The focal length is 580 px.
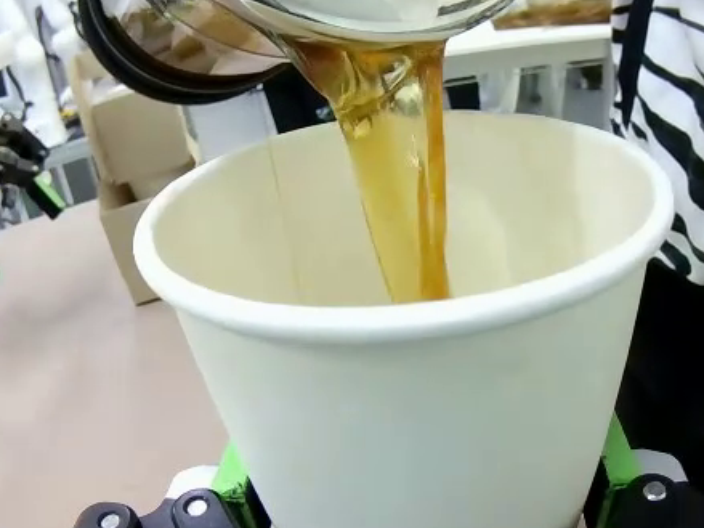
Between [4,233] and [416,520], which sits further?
[4,233]

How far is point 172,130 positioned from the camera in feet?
1.756

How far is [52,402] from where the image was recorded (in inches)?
15.83

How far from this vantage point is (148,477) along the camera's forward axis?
0.323m

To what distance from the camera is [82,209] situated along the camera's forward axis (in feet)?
2.589

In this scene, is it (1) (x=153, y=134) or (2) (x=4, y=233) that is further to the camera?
(2) (x=4, y=233)

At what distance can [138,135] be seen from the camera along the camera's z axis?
52.9cm

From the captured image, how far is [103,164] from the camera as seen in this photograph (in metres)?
0.516

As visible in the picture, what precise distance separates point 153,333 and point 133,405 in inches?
3.62

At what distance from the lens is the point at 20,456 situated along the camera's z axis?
0.350m

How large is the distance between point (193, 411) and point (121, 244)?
18.7 cm

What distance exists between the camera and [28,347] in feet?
1.568

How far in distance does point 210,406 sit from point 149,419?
0.044 meters

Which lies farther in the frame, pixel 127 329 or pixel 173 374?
pixel 127 329

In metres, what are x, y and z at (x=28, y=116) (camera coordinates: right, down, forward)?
(-1.215, -0.540, 1.897)

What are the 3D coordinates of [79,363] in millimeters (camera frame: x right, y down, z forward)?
(-226, 82, 442)

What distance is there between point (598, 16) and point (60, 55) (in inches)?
91.82

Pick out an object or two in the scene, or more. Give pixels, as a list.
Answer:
- drink [400,166]
